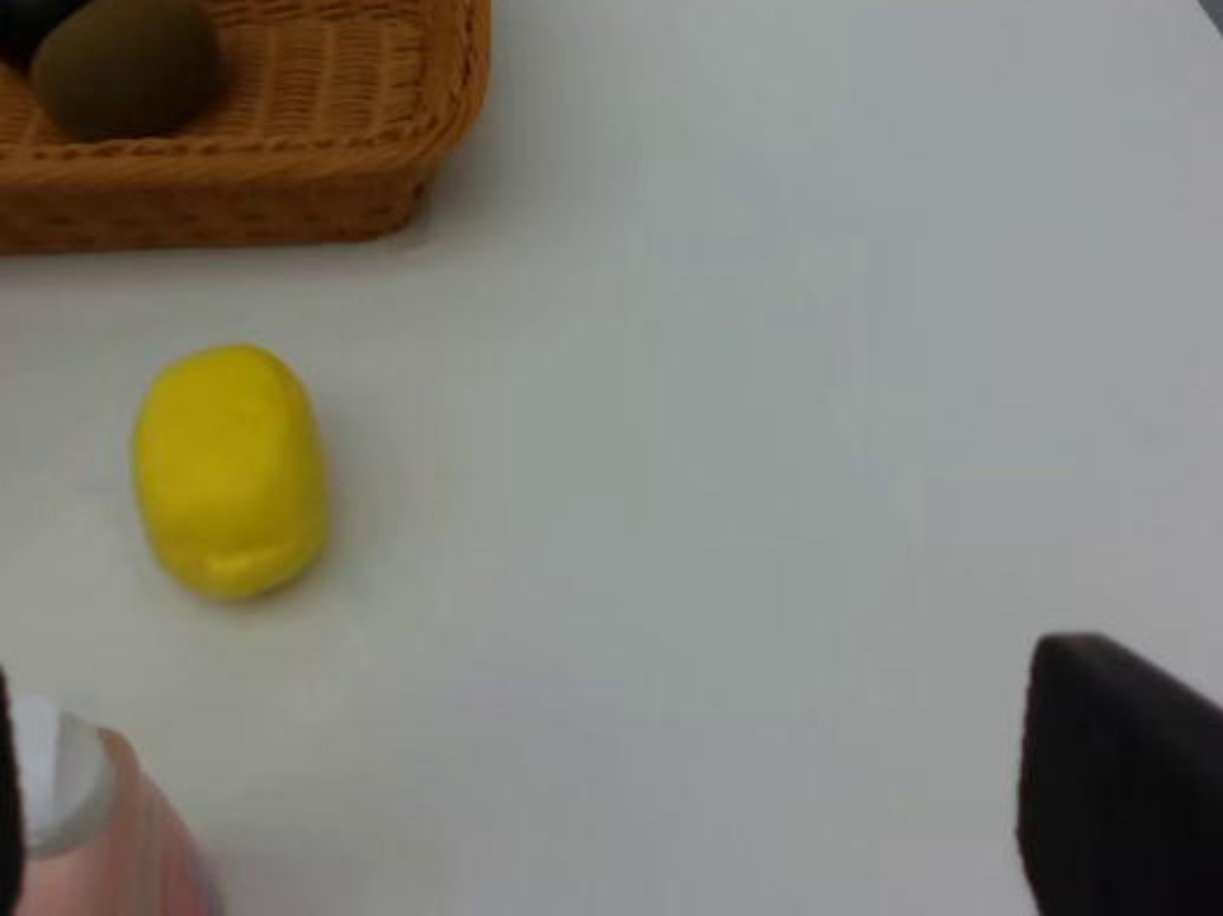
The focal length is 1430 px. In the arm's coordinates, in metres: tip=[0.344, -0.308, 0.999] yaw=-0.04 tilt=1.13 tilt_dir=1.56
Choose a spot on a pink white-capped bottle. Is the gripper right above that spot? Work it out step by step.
Pink white-capped bottle: at (97, 822)
Going straight down, the gripper lands: below the picture
Gap right in the picture ≈ -0.086 m
Gap up in the picture ≈ 0.070 m
Picture right, in the arm's axes = (cos(yaw), sin(yaw)) = (cos(-0.04), sin(-0.04)) = (0.999, -0.040)
Picture up, in the arm's axes = (-sin(yaw), cos(yaw)) = (0.040, 0.999)
Move = gap right * picture right + gap up * picture up = -0.086 * (0.999, -0.040) + 0.070 * (0.040, 0.999) = (-0.083, 0.073) m
Goal = tip + move = (0.344, -0.308) + (-0.083, 0.073) = (0.261, -0.235) m
Distance to move = sqrt((-0.083)^2 + 0.073^2) = 0.111 m
Lined up (within 0.02 m)? 0.111 >= 0.02, so no
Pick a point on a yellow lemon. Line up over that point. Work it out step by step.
Yellow lemon: at (230, 468)
Going straight down, the gripper lands: below the picture
Gap right in the picture ≈ -0.078 m
Gap up in the picture ≈ 0.192 m
Picture right, in the arm's axes = (cos(yaw), sin(yaw)) = (cos(-0.04), sin(-0.04)) = (0.999, -0.040)
Picture up, in the arm's axes = (-sin(yaw), cos(yaw)) = (0.040, 0.999)
Move = gap right * picture right + gap up * picture up = -0.078 * (0.999, -0.040) + 0.192 * (0.040, 0.999) = (-0.070, 0.195) m
Goal = tip + move = (0.344, -0.308) + (-0.070, 0.195) = (0.274, -0.113) m
Distance to move = sqrt((-0.070)^2 + 0.195^2) = 0.207 m
Lined up before moving (within 0.02 m)? 0.207 >= 0.02, so no
